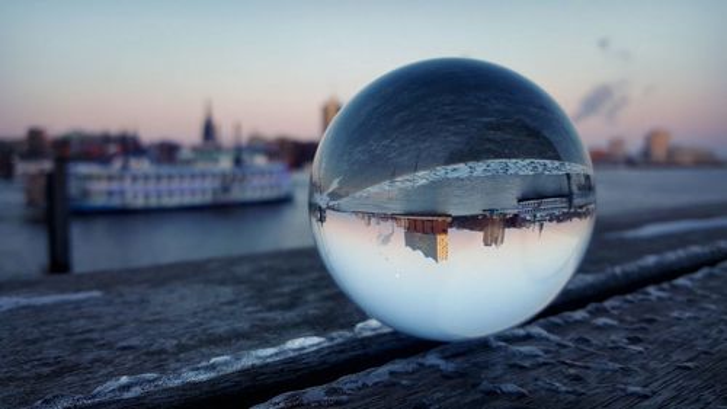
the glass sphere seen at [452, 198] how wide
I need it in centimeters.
8.0

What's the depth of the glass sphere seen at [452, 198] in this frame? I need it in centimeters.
18.3

